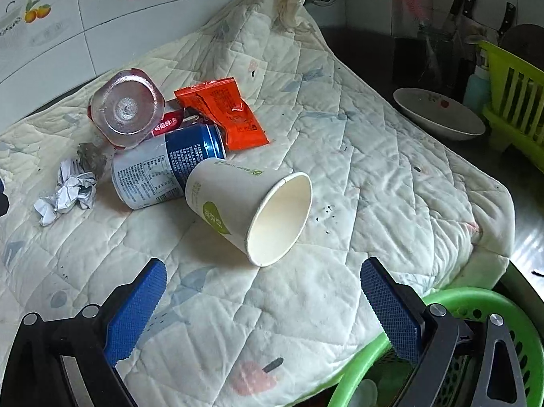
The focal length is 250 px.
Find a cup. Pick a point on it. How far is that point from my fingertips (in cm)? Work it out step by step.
Where the fingertips would meet: at (263, 259), depth ≈ 12.9 cm
Cup: at (250, 206), depth ≈ 14.7 cm
Ahead = object depth - fingertip depth = 14.7 - 12.9 = 1.8 cm
Right of the fingertips ≈ -0.7 cm
Down from the fingertips ≈ -2.8 cm
Total distance = sqrt(ahead^2 + right^2 + down^2) = sqrt(1.8^2 + (-0.7)^2 + (-2.8)^2) = 3.4 cm
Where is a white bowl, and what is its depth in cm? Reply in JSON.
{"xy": [438, 112], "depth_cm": 36.3}
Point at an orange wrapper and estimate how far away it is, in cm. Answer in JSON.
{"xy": [228, 112], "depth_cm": 29.2}
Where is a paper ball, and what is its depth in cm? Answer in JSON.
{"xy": [69, 188], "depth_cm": 20.3}
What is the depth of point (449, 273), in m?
0.173
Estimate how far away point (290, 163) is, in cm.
27.3
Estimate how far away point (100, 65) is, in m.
0.368
